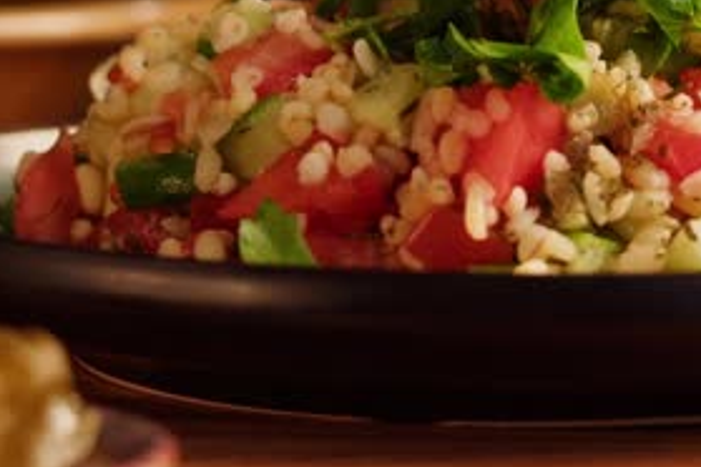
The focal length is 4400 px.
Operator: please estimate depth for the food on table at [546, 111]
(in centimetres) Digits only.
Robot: 62.3
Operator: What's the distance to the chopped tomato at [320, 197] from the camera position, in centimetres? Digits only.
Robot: 62.7
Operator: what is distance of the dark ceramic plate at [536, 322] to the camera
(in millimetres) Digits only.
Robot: 579
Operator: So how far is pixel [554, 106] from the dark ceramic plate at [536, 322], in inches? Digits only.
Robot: 2.1
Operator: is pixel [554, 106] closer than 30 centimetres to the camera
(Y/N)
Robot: N.
